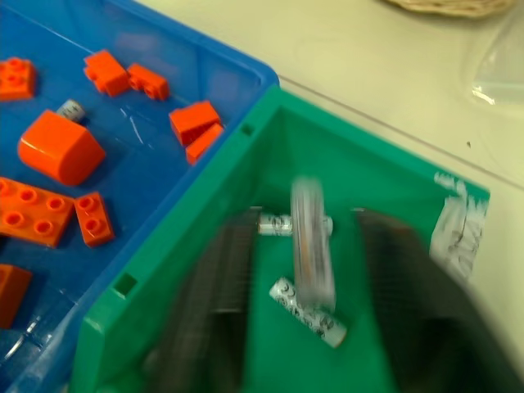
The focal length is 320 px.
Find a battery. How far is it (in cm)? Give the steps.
Pixel: (319, 321)
Opposite edges: (274, 285), (342, 340)
Size in the image = sqrt((342 - 274)^2 + (340 - 285)^2) = 87 px
Real size: about 4.8 cm
Distance from the camera = focal length * real size / size in the image = 320 * 4.8 / 87 = 17.7 cm
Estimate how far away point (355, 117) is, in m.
0.267
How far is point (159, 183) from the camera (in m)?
0.221
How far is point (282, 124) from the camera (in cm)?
18.3
